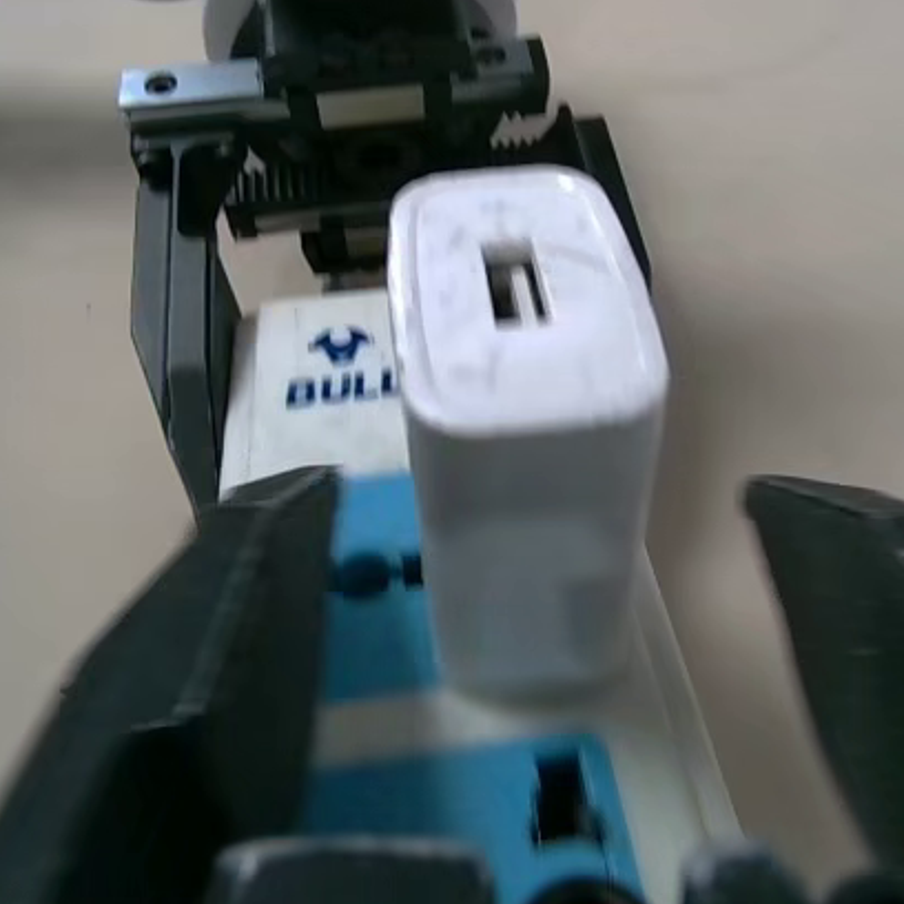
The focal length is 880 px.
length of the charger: 6 cm
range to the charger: 8 cm
